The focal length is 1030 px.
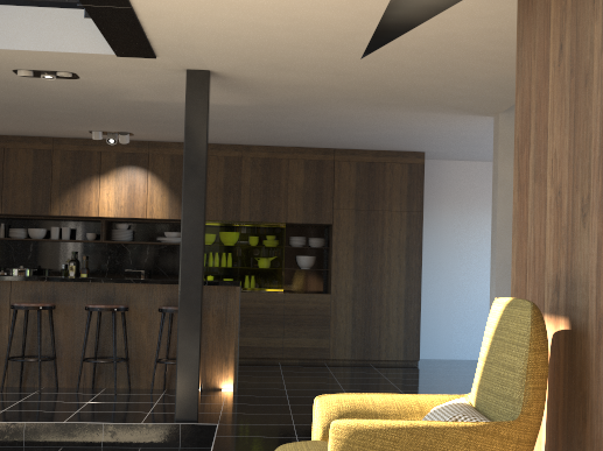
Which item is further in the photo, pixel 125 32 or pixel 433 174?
pixel 433 174

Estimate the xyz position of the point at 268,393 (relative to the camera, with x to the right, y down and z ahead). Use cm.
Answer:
(-30, 158, 974)

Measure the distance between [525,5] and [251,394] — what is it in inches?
224

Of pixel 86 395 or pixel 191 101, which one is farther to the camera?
pixel 86 395

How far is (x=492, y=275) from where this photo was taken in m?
9.73

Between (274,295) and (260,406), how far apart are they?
161 inches

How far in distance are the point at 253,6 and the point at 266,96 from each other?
125 inches

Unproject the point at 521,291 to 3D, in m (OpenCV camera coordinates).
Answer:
(1.01, 0.31, 4.69)

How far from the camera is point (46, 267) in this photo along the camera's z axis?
13561 mm

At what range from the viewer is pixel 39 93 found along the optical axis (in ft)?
31.3

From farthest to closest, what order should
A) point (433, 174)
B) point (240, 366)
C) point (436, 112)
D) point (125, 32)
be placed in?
point (433, 174)
point (240, 366)
point (436, 112)
point (125, 32)

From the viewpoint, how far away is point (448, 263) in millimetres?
13872

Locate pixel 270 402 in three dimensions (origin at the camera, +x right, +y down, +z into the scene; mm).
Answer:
(-272, 1551, 9083)

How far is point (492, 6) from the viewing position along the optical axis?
577 centimetres

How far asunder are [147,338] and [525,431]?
6.72 metres

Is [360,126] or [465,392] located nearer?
[465,392]

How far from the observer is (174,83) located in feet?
28.5

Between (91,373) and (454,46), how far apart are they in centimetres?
500

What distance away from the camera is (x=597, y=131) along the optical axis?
3.69m

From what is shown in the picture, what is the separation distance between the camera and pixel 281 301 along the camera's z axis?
1288 centimetres

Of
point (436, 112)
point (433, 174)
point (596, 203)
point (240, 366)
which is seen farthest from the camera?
point (433, 174)

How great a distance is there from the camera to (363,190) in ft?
42.6

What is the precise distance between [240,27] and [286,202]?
6.44m
